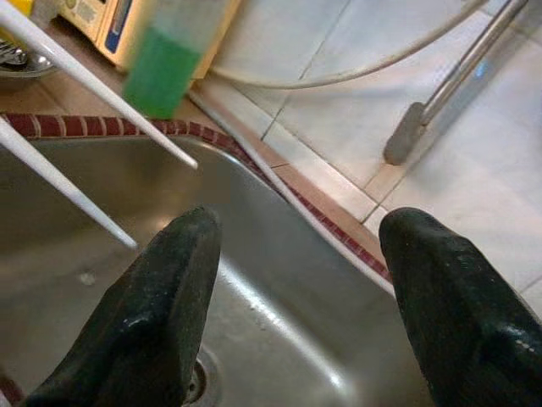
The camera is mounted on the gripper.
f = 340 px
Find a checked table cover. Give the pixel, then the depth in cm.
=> checked table cover not visible
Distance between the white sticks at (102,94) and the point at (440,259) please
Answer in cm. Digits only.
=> 11.5
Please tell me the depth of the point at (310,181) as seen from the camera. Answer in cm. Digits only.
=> 47.7
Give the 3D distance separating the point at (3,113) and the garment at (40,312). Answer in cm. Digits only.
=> no garment in this image
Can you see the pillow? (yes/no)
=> no
